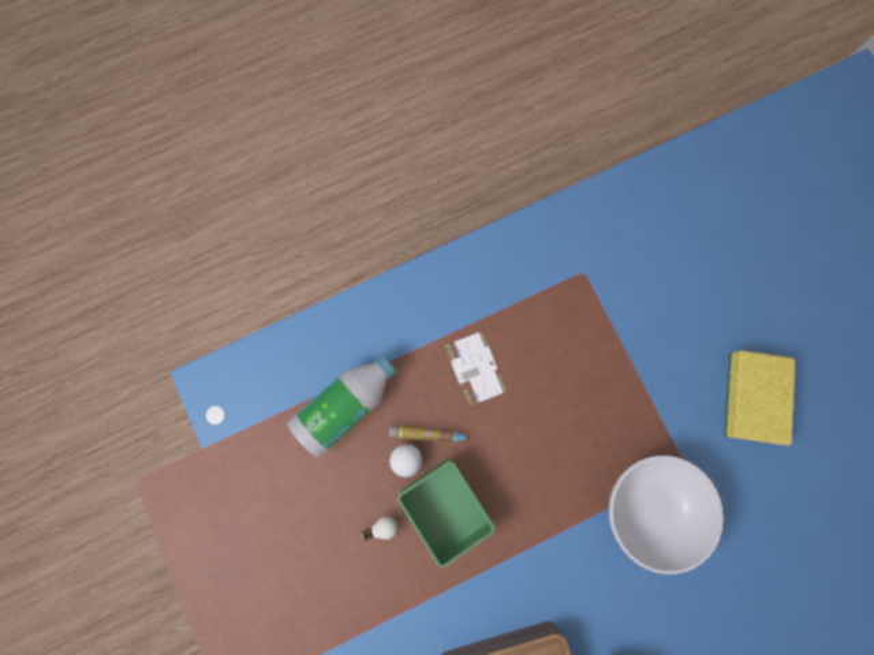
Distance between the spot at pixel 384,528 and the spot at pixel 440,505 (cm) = 7.8 cm
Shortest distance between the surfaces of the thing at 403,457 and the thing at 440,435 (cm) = 0.9 cm
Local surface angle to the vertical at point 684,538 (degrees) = 42 degrees
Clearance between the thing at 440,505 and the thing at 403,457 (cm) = 0.8 cm
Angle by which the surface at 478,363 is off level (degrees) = 0 degrees
